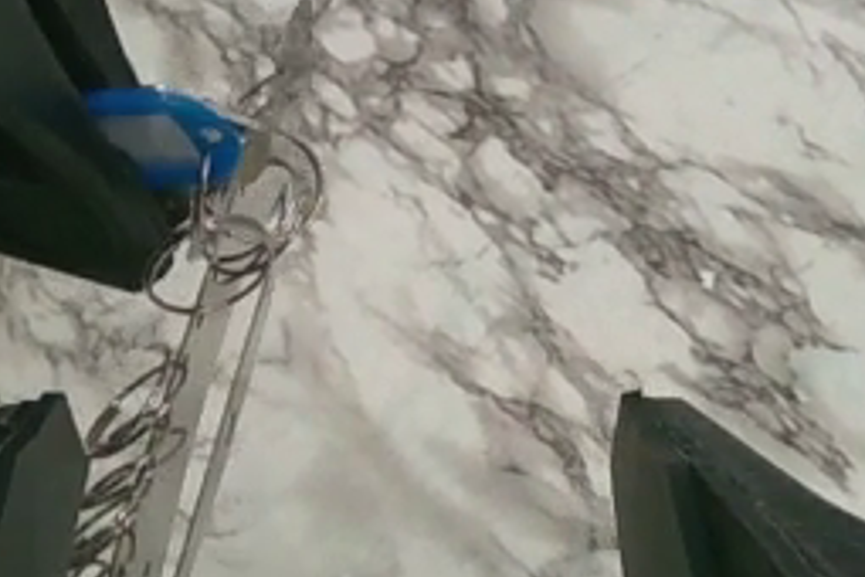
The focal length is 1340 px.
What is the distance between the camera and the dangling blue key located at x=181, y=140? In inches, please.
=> 8.4
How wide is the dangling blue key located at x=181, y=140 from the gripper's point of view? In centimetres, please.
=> 2.2
